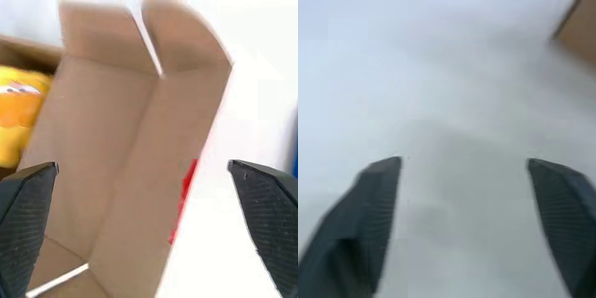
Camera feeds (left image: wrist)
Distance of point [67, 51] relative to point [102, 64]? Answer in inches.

1.4

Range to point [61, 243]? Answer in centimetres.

22.5

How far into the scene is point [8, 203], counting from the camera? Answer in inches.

2.4

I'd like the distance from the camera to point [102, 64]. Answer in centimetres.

23.7

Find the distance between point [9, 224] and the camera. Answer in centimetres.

6.0

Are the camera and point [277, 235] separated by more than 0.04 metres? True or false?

True

